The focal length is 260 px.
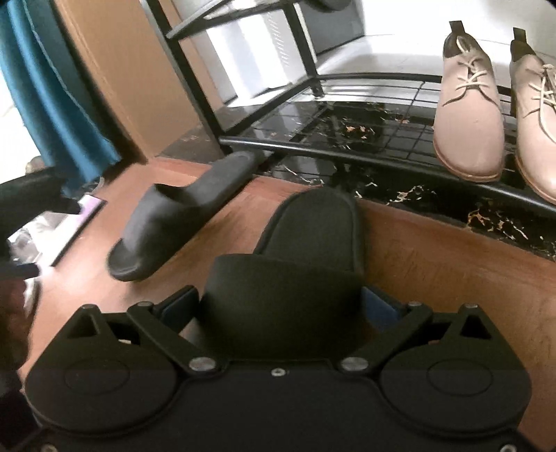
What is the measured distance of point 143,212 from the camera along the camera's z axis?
1.028 ft

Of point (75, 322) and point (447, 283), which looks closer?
point (75, 322)

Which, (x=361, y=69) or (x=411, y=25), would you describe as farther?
(x=411, y=25)

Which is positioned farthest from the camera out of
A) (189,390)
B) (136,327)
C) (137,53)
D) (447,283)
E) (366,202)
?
(137,53)

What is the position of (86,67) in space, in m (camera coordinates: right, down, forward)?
(-0.556, -0.467, 0.473)

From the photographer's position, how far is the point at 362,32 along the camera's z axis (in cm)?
117.2

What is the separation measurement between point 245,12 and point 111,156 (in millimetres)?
602

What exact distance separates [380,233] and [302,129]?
29.6cm

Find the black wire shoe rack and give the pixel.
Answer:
(348,153)

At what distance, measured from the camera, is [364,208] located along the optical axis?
0.885 feet

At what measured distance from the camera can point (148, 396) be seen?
1.63 inches

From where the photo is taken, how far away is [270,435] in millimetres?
36

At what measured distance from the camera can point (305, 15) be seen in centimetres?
87.5

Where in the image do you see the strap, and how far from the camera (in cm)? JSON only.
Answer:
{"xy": [281, 289], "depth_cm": 12.2}

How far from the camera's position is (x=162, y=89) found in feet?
1.991

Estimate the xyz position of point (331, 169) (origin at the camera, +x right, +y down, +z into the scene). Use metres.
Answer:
(0.070, -0.081, 0.337)

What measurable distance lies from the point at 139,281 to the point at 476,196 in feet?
1.413

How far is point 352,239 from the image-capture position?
0.603 ft

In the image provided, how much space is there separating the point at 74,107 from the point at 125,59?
0.730ft
